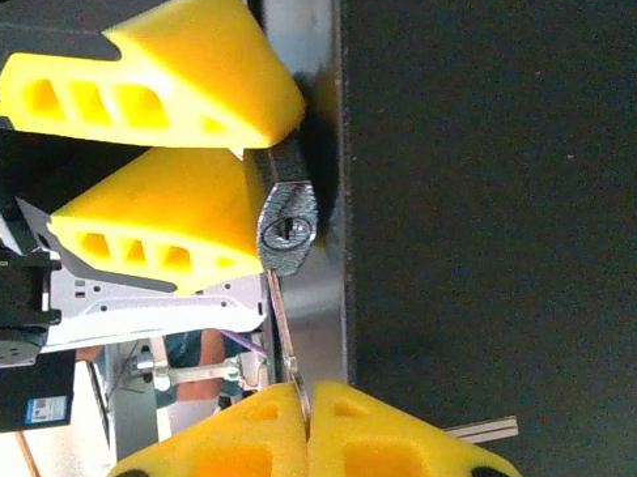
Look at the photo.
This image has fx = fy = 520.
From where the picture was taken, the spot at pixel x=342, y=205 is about 5 inches away.
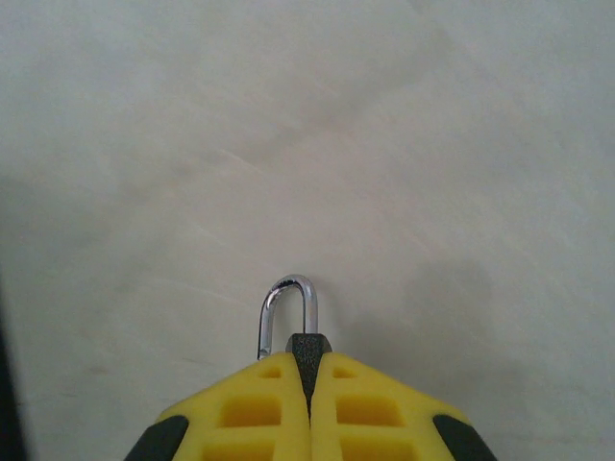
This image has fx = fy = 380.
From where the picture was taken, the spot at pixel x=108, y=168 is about 7 inches away.
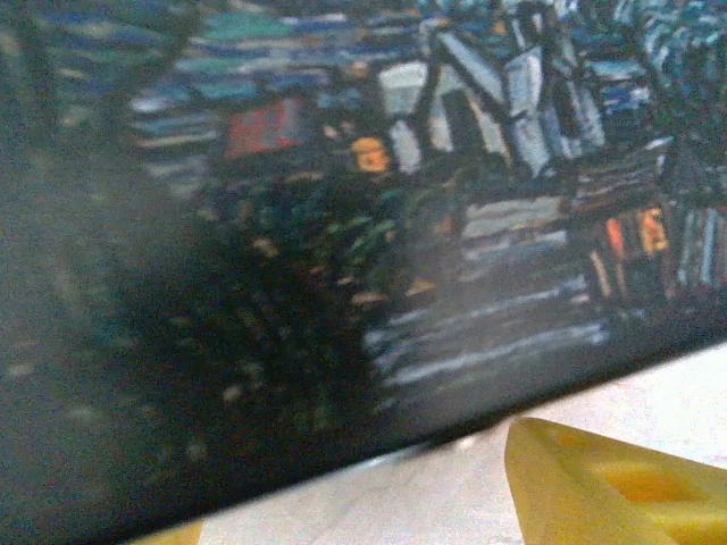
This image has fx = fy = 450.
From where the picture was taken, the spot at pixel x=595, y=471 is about 3 inches away.
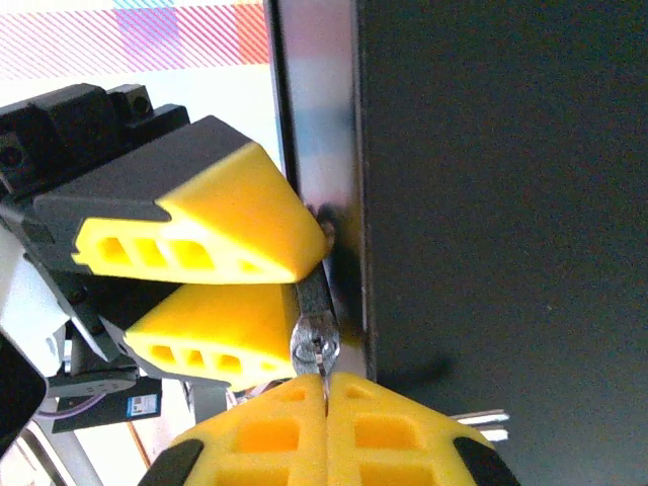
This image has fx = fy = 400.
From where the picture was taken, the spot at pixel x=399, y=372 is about 4 inches away.
